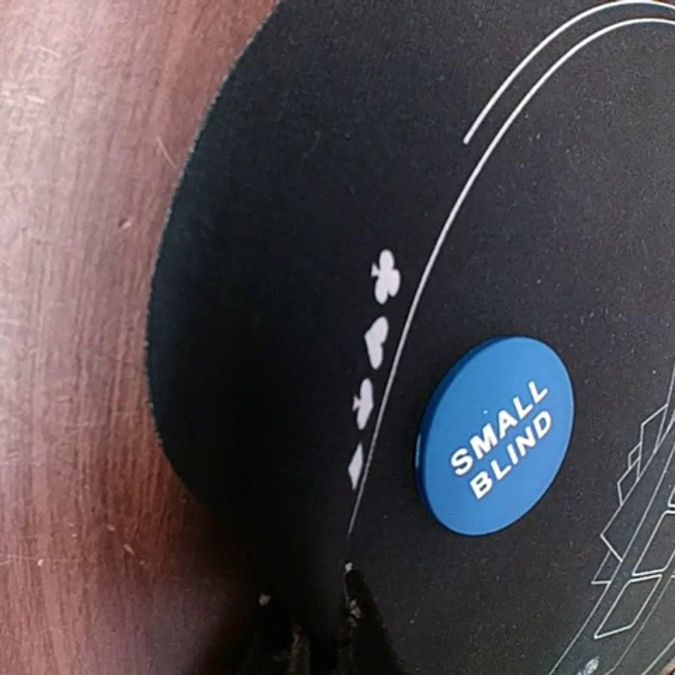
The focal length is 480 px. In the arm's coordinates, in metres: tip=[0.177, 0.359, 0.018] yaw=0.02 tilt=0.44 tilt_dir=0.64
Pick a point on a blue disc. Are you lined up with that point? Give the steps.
Blue disc: pixel (494, 442)
Where the gripper would land: (315, 576)
Offset right in the picture ≈ 0.040 m
Offset up in the picture ≈ 0.028 m
Picture right, in the arm's axes = (cos(yaw), sin(yaw)) = (cos(0.02), sin(0.02)) = (1.000, 0.020)
Picture up, in the arm's axes = (-sin(yaw), cos(yaw)) = (-0.020, 1.000)
Move = offset right · picture right + offset up · picture up = 0.040 · (1.000, 0.020) + 0.028 · (-0.020, 1.000) = (0.039, 0.029) m
Target = tip + move = (0.177, 0.359) + (0.039, 0.029) = (0.216, 0.388) m
Distance to move = √(0.039² + 0.029²) = 0.049 m
Lined up (within 0.02 m)? 0.049 ≥ 0.02, so no
